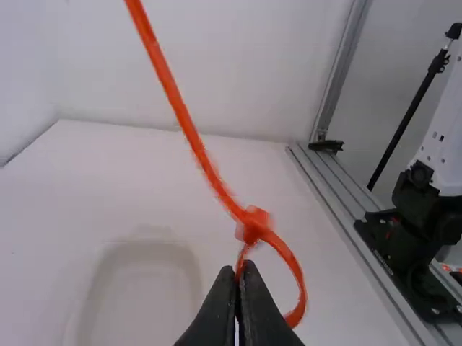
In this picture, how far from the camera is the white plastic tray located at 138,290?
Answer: 36.9 centimeters
